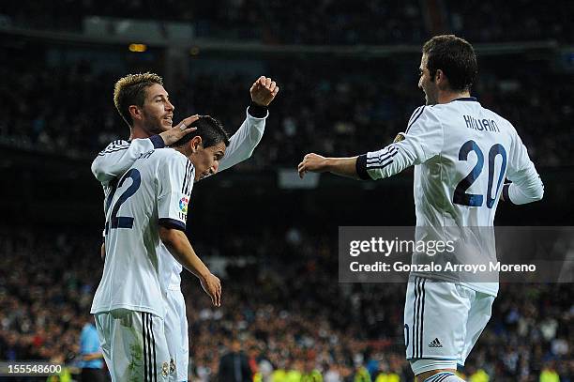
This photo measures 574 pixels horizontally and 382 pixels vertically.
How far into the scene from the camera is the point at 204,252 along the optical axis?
2190 inches

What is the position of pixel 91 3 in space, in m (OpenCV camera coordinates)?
(-6.80, -6.52, 62.59)

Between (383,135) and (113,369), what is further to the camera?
(383,135)

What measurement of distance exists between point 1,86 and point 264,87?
44.7 m

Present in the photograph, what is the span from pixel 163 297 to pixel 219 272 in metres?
44.2

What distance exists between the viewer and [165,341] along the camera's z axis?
366 inches

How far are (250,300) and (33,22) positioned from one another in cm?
1387

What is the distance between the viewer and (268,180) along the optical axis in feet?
186

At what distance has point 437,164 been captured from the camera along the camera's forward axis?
364 inches

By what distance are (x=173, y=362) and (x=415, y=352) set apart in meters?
1.38

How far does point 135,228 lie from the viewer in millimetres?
9367

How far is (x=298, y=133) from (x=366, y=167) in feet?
162

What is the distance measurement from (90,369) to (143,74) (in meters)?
12.6

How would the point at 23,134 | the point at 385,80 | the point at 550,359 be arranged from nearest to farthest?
the point at 550,359
the point at 23,134
the point at 385,80

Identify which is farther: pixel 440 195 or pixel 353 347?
pixel 353 347

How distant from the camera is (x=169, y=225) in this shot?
360 inches

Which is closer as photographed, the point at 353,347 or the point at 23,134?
the point at 353,347

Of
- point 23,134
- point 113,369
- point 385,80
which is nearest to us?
point 113,369

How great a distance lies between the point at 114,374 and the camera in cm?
920

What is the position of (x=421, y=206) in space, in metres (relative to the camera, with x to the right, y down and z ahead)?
(0.71, 0.08, 9.50)

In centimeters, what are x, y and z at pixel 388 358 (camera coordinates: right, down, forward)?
(229, 376, 4053)

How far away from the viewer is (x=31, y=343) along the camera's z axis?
35969 millimetres

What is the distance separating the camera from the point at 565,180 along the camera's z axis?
181 feet
